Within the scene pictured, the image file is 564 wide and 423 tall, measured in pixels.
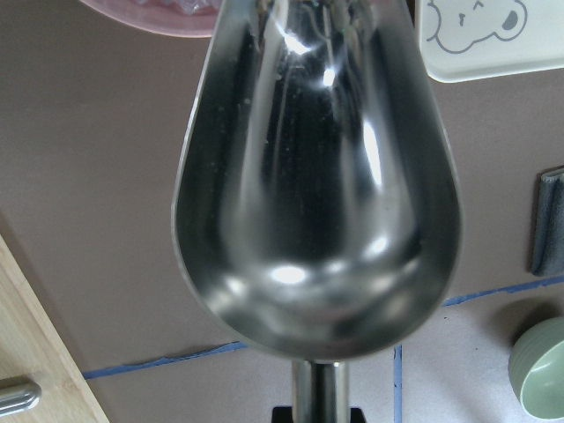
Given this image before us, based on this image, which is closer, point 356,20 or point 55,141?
point 356,20

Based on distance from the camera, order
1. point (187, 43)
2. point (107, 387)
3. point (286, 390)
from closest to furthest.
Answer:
point (187, 43), point (107, 387), point (286, 390)

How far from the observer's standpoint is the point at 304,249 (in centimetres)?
14.3

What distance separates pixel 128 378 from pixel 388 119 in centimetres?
40.0

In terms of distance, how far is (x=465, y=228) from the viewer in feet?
1.38

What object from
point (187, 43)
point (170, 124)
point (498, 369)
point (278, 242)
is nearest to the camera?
point (278, 242)

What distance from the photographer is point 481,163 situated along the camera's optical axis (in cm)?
39.3

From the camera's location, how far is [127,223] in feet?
1.18

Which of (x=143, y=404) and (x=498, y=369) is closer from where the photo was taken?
(x=143, y=404)

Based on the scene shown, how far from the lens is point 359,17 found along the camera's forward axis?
15.6 centimetres

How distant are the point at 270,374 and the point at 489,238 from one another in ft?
0.92

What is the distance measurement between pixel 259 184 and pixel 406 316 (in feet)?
0.22

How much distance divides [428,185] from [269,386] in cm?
38.3

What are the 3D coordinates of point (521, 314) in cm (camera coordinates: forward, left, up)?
(48.2, -28.2, -12.3)

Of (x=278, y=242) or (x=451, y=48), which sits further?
(x=451, y=48)

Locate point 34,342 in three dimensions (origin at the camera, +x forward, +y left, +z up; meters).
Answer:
(0.375, 0.229, -0.122)

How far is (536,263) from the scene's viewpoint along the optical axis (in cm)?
44.5

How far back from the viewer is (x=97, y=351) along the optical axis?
40.8cm

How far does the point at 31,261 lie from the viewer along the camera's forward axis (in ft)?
1.18

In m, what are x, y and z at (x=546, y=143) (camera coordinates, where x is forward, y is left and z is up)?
(0.396, -0.257, 0.065)

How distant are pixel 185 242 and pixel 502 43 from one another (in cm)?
34.0

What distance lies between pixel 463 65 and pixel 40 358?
466 mm

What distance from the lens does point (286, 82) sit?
15.4cm
